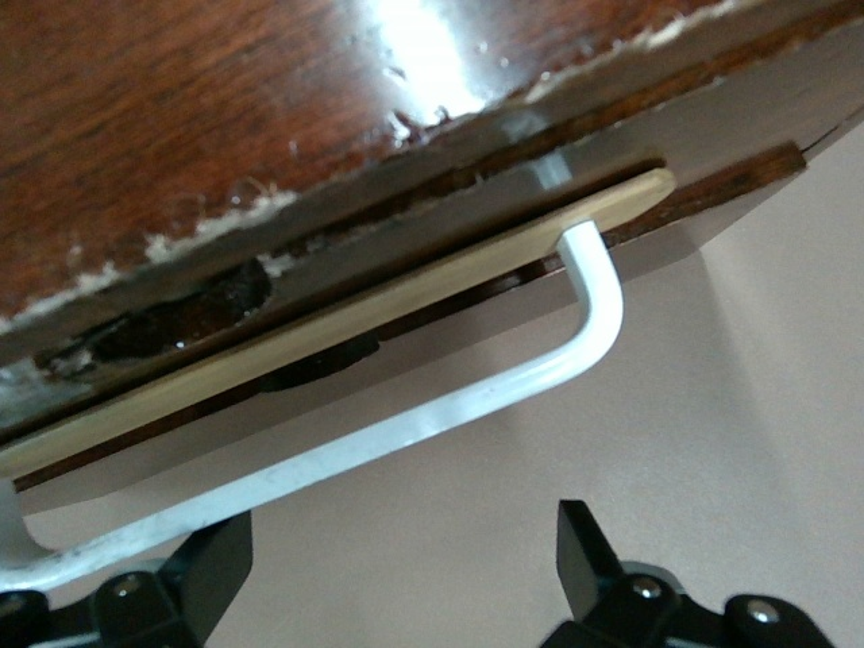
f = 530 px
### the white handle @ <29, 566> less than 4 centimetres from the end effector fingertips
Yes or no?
No

